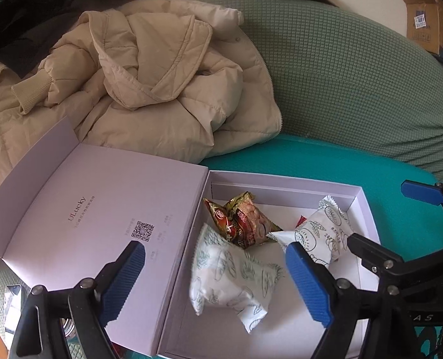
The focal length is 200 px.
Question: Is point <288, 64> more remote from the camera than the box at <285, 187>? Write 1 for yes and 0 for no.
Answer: 1

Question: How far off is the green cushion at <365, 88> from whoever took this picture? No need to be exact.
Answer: I'd estimate 31 cm.

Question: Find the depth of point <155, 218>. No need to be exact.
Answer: Point <155, 218> sits about 19 cm away.

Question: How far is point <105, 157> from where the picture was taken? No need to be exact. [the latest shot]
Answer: That's 24 cm.

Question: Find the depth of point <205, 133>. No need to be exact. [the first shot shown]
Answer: Roughly 31 cm.

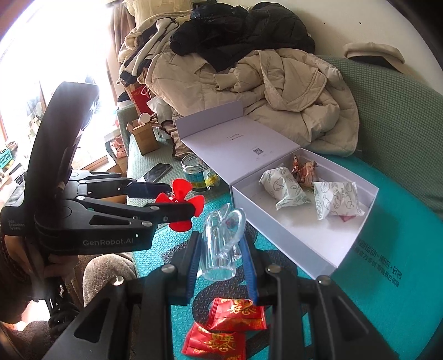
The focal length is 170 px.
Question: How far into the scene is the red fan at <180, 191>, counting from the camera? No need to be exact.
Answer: It's about 17 cm away.

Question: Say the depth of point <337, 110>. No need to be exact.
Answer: 37 cm from the camera.

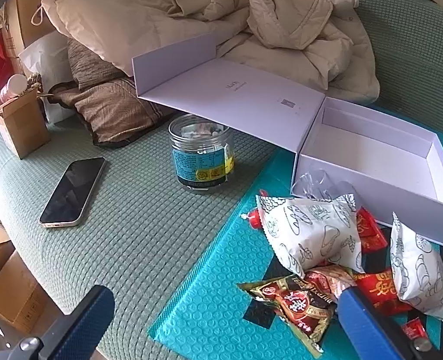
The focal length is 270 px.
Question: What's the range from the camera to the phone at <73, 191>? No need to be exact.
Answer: I'd estimate 35 cm.

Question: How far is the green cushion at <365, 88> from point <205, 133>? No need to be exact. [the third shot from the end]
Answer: Approximately 36 cm.

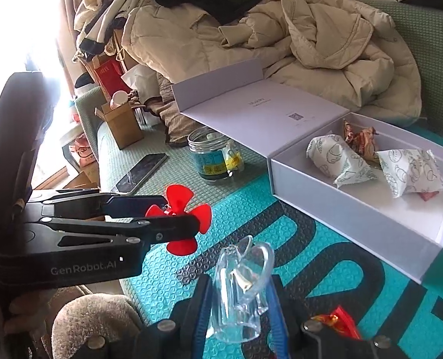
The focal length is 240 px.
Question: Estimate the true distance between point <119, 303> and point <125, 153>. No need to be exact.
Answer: About 49 cm apart.

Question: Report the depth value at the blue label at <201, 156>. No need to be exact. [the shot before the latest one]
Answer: Estimated at 30 cm.

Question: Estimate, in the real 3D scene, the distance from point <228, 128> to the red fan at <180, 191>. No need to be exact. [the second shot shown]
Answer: Roughly 34 cm.

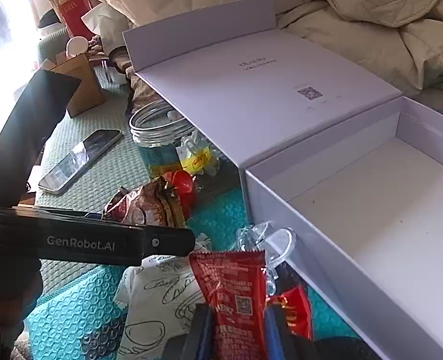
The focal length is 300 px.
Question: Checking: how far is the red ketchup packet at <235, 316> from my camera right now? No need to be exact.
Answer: 11 cm, roughly.

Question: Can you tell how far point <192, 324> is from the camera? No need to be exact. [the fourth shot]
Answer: Its depth is about 7 cm.

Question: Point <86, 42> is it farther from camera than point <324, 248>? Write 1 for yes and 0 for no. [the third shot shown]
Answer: 1

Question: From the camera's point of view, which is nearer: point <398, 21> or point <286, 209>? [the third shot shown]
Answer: Point <286, 209> sits closer.

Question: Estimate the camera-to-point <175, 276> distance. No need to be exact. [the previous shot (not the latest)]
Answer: 25 cm, roughly.

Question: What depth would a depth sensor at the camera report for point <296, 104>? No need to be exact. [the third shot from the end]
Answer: About 38 cm.

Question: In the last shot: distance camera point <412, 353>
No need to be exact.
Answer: Around 11 cm.

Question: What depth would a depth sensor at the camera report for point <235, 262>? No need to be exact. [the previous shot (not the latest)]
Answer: Its depth is about 13 cm.

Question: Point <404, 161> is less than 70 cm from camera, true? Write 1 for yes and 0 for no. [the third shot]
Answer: 1

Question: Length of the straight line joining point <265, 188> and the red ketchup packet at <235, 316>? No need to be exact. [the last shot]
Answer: Close to 10 cm.

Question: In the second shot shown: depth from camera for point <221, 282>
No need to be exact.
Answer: 23 cm from the camera.

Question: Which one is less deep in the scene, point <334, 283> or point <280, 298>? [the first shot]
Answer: Point <334, 283>.

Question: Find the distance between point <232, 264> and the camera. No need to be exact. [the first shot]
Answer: 17 cm, roughly.

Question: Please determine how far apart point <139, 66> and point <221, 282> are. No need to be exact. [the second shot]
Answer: About 88 cm apart.

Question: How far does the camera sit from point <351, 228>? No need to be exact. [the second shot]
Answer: Roughly 25 cm from the viewpoint.

